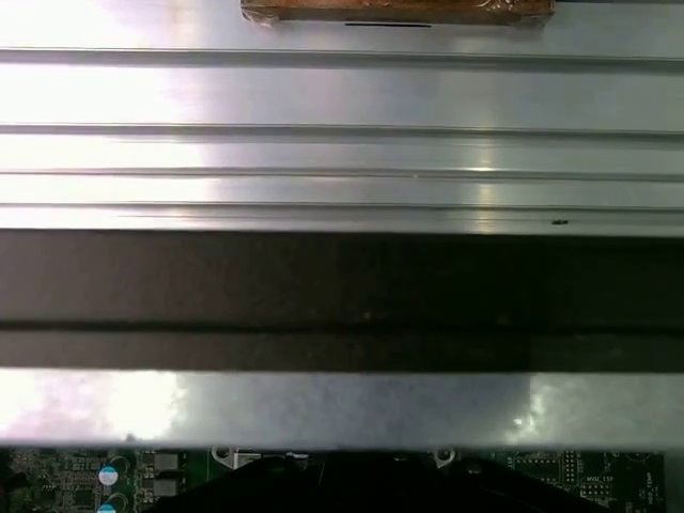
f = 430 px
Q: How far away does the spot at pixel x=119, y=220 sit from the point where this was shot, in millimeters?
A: The spot at pixel x=119, y=220 has a depth from the camera of 215 mm.
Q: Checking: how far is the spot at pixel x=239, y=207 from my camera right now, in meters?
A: The camera is separated from the spot at pixel x=239, y=207 by 0.217 m.
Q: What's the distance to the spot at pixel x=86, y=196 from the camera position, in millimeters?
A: The camera is separated from the spot at pixel x=86, y=196 by 214 mm.
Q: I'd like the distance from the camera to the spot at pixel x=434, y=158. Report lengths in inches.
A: Measured from the camera, the spot at pixel x=434, y=158 is 8.6 in away.
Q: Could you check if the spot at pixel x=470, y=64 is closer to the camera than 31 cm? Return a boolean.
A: True
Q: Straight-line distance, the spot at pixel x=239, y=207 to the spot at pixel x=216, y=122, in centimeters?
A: distance from the spot at pixel x=239, y=207 to the spot at pixel x=216, y=122 is roughly 4.5 cm
